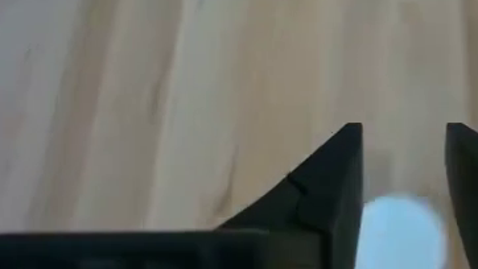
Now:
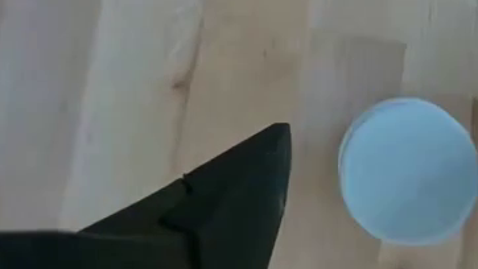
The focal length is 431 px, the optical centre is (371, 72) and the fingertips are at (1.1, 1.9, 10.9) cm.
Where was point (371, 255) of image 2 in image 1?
out of view
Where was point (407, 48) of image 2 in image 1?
[393, 155]
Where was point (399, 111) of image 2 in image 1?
[390, 208]
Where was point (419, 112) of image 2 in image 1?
[403, 208]
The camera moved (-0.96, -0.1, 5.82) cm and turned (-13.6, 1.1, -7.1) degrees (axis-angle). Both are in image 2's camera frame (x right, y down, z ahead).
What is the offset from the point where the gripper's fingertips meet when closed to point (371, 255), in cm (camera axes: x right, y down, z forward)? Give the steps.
Same point in image 1: out of view, so can't triangulate
Depth by eye: about 17.6 cm
Right of the camera = (x - centre x) * depth / focal length = (371 - 371) * 17.6 / 431 = 0.0 cm
Down from the camera = (y - centre y) * depth / focal length = (255 - 72) * 17.6 / 431 = 7.5 cm
Offset = (right, down, depth) - fingertips = (0.0, 7.5, 17.6) - (1.1, 1.9, 10.9) = (-1.1, 5.6, 6.7) cm
Is that point where the fingertips would close? no
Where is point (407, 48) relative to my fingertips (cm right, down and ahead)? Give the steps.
Same point in image 1: (393, 155)
Lens distortion: small
Without the rotation = (393, 155) rotated by (13.6, -1.1, 7.1) degrees = (380, 53)
Shift in x = 380 - 407 = -27 px
Pixels from centre = 380 - 371 = 9 px
Depth = (focal length * move right - pixels from centre * move ahead) / shift = (431 * (-0.96) - 9 * 5.82) / (-27) = (-413.76 - 52.38) / (-27) = -466.14 / (-27) = 17.3 cm
Right of the camera = (x - centre x) * depth / focal length = (407 - 371) * 17.3 / 431 = 1.4 cm
Down from the camera = (y - centre y) * depth / focal length = (48 - 72) * 17.3 / 431 = -1.0 cm
Offset = (right, down, depth) - fingertips = (1.4, -1.0, 17.3) - (1.1, 1.9, 10.9) = (0.3, -2.9, 6.4) cm
Is that point where the fingertips would close? no
